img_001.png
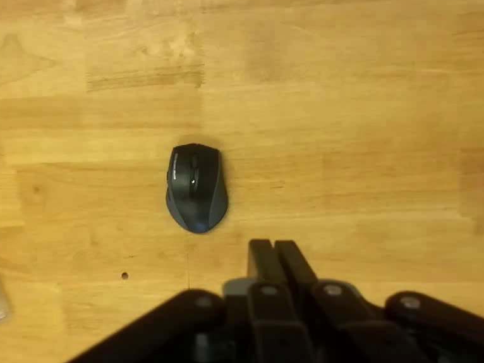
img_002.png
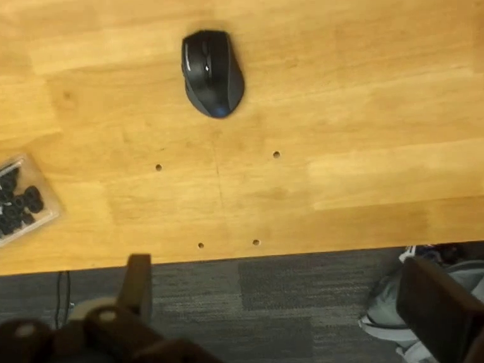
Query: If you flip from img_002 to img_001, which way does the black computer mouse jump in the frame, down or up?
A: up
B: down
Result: B: down
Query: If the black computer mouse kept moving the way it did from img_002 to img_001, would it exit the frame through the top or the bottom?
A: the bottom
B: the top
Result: A: the bottom
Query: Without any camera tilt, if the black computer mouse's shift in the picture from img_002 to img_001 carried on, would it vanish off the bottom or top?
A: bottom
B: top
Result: A: bottom
